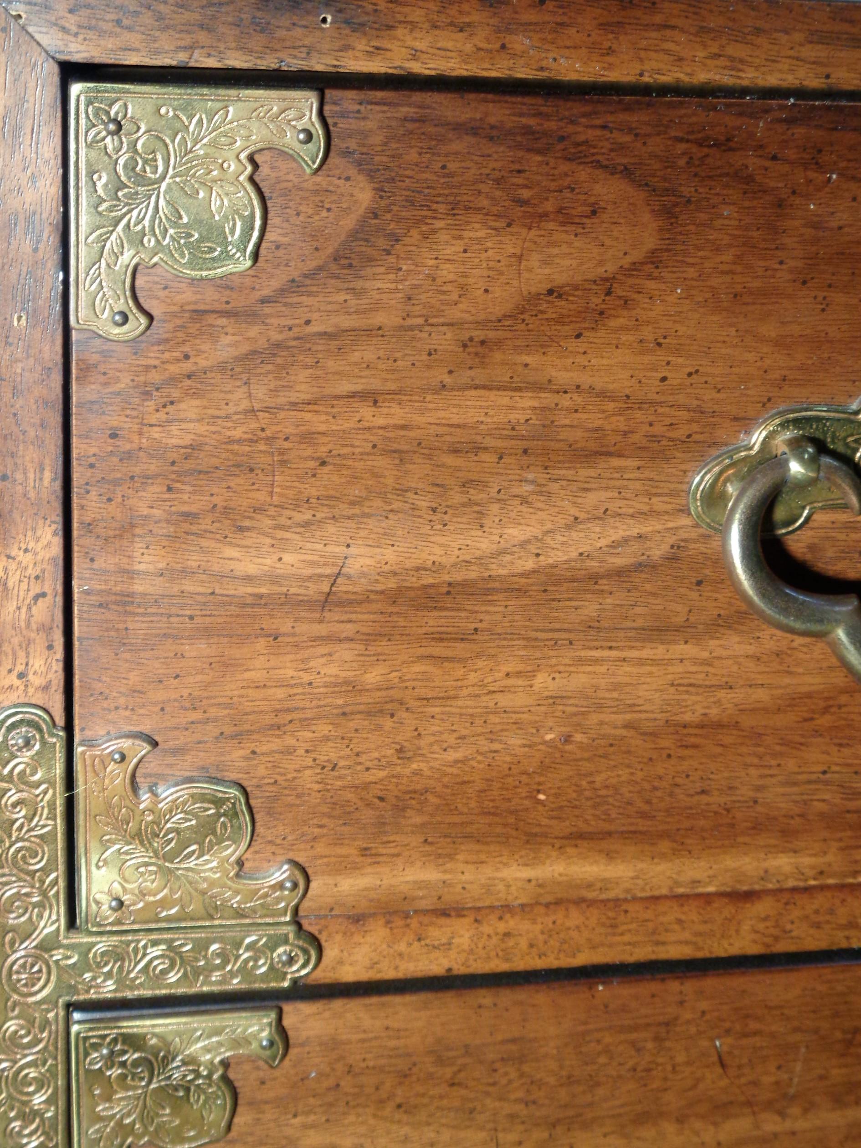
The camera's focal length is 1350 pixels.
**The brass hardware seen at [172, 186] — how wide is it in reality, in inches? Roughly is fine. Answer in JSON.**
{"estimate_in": 2}

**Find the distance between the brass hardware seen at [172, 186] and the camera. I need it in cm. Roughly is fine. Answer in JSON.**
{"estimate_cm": 25}

